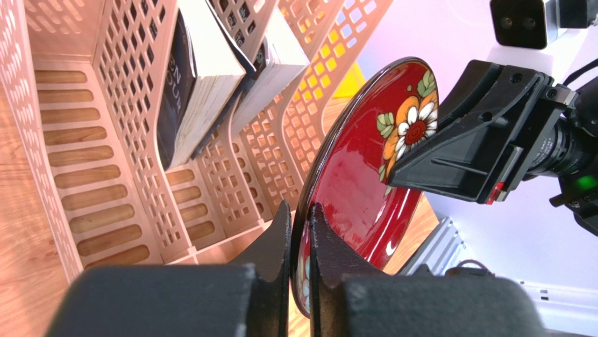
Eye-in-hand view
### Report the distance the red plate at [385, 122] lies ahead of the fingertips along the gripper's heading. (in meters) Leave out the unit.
0.060

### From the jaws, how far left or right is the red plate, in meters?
right by 0.050

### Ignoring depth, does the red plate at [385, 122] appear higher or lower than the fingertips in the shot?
higher

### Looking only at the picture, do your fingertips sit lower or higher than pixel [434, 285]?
higher

